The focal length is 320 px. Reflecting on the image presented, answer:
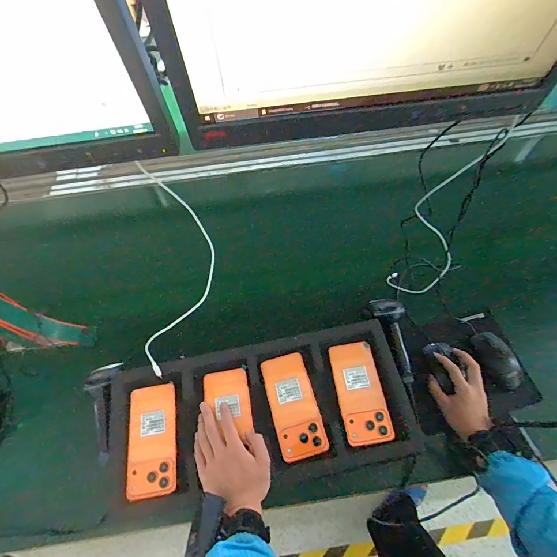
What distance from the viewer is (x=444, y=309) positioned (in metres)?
0.65

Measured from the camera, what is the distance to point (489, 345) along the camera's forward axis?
626 mm

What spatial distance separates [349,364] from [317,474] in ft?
0.59

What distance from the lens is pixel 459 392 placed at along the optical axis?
0.58m

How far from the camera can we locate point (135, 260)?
715 millimetres

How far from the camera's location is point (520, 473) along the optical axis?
18.38 inches

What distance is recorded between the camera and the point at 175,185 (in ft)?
2.87

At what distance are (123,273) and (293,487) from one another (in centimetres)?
53.6

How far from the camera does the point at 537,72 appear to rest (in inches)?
12.22

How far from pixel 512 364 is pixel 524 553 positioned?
0.29 m

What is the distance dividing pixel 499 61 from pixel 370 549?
1347mm

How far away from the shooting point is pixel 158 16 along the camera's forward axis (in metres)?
0.23

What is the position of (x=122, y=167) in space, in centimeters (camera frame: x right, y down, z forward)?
(-44.5, -31.7, 92.5)

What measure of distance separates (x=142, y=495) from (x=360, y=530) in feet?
3.11

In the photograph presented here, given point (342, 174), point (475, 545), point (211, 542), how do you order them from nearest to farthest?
point (211, 542)
point (342, 174)
point (475, 545)

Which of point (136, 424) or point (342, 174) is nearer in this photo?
point (136, 424)

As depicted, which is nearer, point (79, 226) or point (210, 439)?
point (210, 439)

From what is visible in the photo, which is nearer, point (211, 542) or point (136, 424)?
point (211, 542)

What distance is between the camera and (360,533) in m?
1.10

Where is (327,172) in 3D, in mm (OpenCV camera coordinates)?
(124, -271, 826)

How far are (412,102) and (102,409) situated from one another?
0.64 meters

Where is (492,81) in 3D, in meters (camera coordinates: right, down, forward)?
(0.209, -0.193, 0.316)

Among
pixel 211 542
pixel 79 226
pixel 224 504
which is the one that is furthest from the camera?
pixel 79 226
